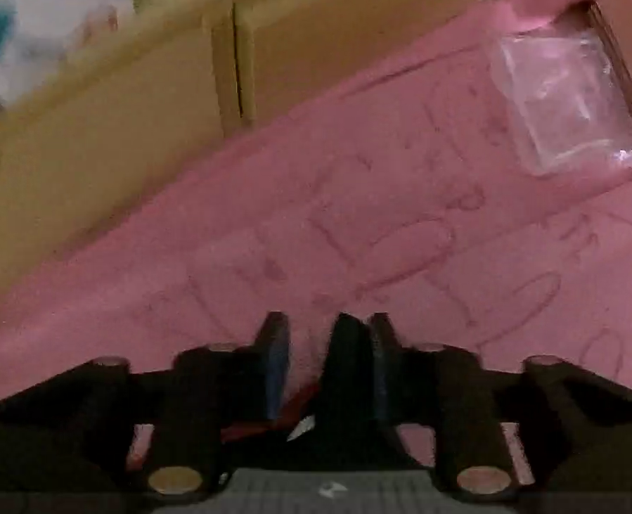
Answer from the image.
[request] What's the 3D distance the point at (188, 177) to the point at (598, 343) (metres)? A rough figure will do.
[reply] 0.19 m
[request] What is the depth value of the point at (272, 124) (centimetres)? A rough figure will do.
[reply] 24 cm
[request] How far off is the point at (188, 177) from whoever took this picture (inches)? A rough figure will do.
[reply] 9 in
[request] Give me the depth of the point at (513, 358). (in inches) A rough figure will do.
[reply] 8 in
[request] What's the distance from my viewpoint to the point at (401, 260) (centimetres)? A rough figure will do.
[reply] 22 cm
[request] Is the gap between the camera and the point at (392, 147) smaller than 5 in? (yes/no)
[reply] No
